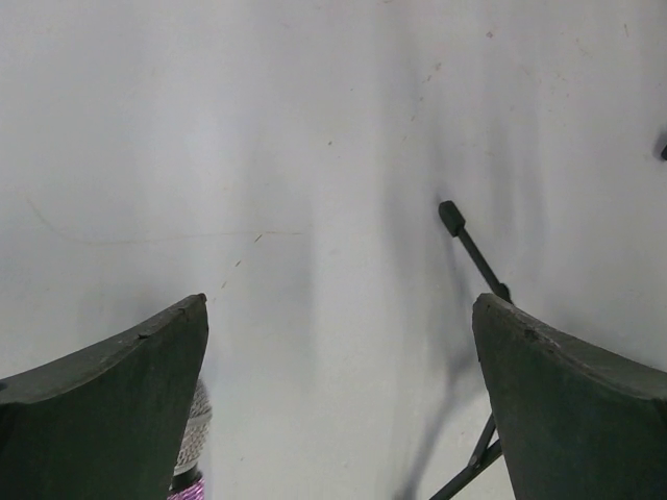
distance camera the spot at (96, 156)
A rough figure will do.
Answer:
28 cm.
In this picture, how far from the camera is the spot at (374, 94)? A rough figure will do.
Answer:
30 cm.
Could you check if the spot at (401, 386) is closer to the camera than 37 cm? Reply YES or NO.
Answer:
YES.
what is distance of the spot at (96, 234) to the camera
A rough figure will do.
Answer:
27 cm.
